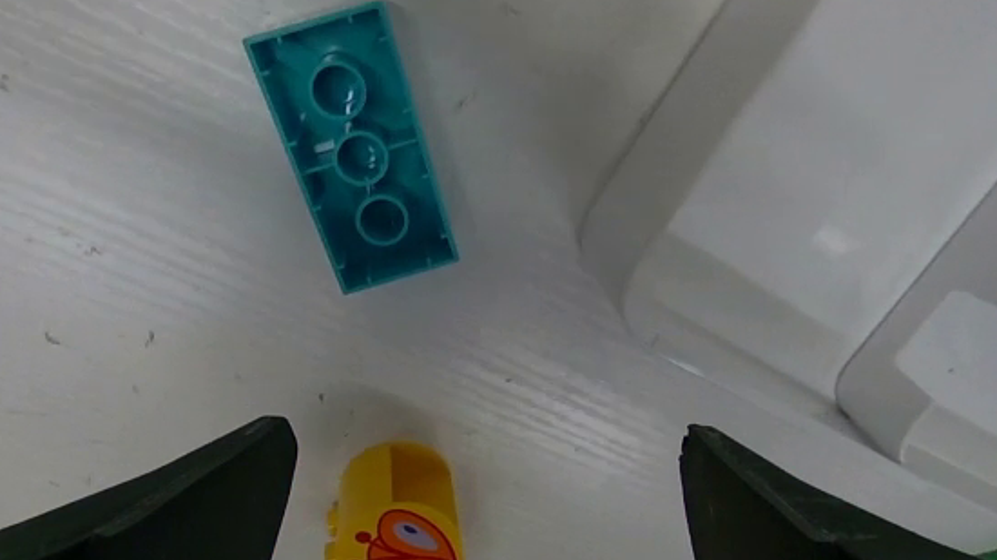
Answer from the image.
Can you confirm the cyan brick at 350,145 lies to the right of the end effector? Reply YES or NO.
NO.
how far forward must the claw go to be level with the cyan brick at 350,145
Give it in cm.
6.4cm.
